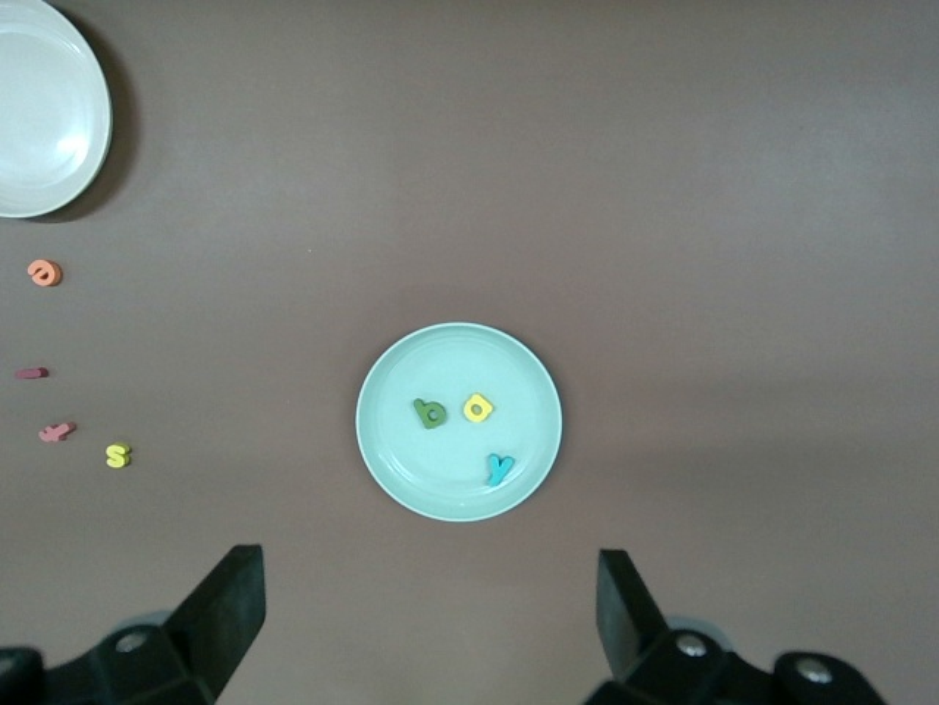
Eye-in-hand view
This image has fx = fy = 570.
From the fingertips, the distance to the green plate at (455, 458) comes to 41.2 centimeters.
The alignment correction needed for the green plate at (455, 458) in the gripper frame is 0.3 centimeters to the left and 9.2 centimeters down.
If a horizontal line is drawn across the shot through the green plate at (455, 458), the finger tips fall below it.
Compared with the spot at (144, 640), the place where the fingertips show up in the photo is higher.
